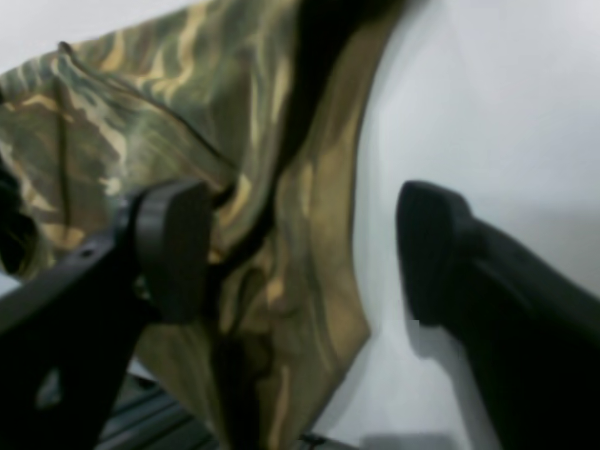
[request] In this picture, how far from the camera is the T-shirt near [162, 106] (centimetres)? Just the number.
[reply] 19.0
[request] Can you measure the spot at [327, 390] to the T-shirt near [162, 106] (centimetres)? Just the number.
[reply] 16.8
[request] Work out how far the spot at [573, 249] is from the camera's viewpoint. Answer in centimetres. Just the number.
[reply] 10.5
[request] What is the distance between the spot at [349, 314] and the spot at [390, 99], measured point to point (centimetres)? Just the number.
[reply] 8.8
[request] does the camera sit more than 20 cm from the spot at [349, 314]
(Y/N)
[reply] N
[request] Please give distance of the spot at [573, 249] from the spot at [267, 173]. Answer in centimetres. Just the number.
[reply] 11.3
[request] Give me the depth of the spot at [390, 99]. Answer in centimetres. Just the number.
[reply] 13.6
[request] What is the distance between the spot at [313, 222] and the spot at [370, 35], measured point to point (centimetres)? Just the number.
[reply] 8.1
